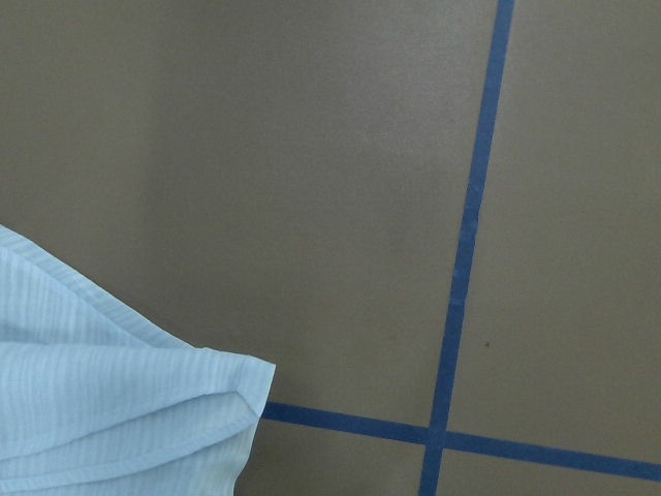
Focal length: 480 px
depth to point [513, 410] = 10.8 inches
point [94, 318] depth (from camera) = 10.6 inches
distance camera to point [413, 425] = 10.7 inches
point [193, 30] distance from viewpoint = 11.2 inches
range to point [254, 287] = 10.8 inches
point [148, 75] z distance from camera = 11.1 inches
range to point [608, 181] = 11.2 inches
point [254, 287]–point [193, 30] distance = 6.2 inches
